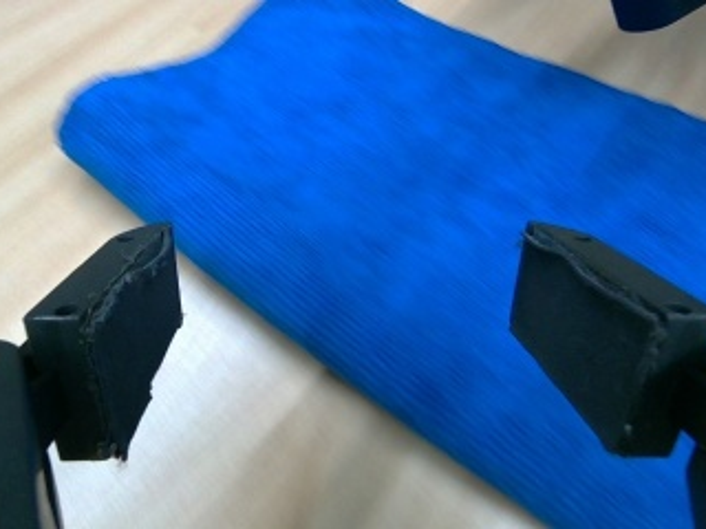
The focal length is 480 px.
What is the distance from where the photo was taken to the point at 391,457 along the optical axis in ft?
0.437

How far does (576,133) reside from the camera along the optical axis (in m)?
0.192

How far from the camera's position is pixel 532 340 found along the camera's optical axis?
9.5 cm

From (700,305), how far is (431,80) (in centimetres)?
15.8

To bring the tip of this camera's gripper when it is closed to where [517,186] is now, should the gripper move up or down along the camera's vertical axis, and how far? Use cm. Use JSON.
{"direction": "up", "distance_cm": 3.1}

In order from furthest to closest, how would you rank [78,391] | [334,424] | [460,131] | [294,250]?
1. [460,131]
2. [294,250]
3. [334,424]
4. [78,391]

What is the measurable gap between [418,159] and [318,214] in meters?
0.045

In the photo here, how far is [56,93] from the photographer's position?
0.651 ft

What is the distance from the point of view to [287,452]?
133 millimetres

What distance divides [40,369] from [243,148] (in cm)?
12.9

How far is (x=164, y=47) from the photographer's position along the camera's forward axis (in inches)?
8.43

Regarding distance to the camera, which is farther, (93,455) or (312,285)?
(312,285)

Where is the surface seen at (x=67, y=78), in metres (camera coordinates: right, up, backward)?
(-0.128, 0.084, -0.204)

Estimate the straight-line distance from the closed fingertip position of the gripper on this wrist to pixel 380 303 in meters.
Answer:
0.043

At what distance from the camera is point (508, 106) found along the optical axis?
0.198 metres

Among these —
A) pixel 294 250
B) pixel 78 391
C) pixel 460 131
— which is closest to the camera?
pixel 78 391

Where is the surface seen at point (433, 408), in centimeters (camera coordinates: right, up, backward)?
(2.2, -4.1, -13.7)

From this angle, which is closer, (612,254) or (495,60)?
(612,254)

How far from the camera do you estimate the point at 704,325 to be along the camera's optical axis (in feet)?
0.223

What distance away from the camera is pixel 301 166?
0.592 feet

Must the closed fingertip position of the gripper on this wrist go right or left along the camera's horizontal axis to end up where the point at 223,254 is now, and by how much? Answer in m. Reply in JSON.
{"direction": "left", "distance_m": 0.044}

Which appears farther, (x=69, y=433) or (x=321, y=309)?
(x=321, y=309)

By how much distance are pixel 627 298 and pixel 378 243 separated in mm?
98

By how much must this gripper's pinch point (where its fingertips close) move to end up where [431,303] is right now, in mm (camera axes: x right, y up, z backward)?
(24, -10, -43)

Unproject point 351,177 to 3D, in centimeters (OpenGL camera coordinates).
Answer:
(-0.1, 3.2, -17.9)

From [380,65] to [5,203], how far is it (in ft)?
0.527

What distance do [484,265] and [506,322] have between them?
0.021 m
